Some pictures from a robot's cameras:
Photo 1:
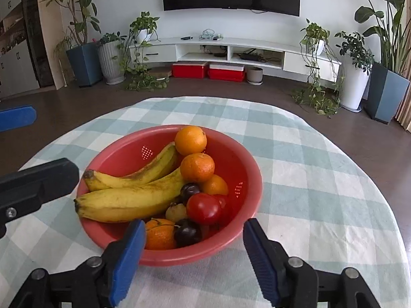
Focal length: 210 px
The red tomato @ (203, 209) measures 1.2 inches across.
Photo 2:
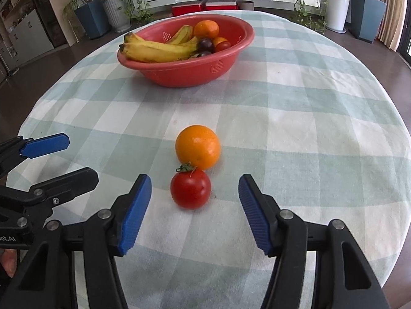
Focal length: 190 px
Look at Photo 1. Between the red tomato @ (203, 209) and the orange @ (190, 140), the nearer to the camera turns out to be the red tomato.
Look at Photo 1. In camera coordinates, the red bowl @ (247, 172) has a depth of 8.3 inches.
